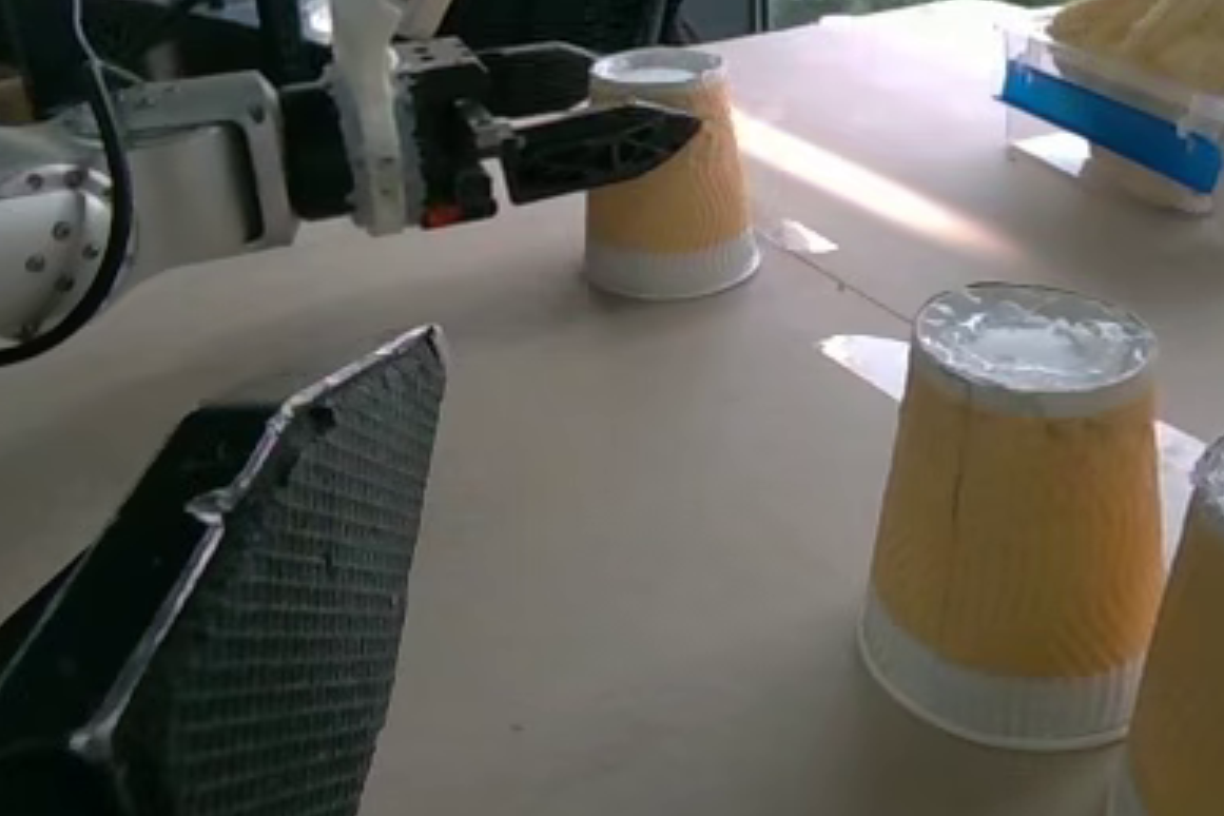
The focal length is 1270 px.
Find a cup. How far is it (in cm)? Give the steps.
Position in the image: (1016, 555)
Edge pixels: (985, 741), (1067, 293)
Apparent size = sqrt((1067 - 985)^2 + (741 - 293)^2) = 455 px
True size: about 10.0 cm
Distance = focal length * true size / apparent size = 1270 * 10.0 / 455 = 27.9 cm
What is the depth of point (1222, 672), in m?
0.219
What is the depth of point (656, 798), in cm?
26.5
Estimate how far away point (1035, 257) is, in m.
0.523
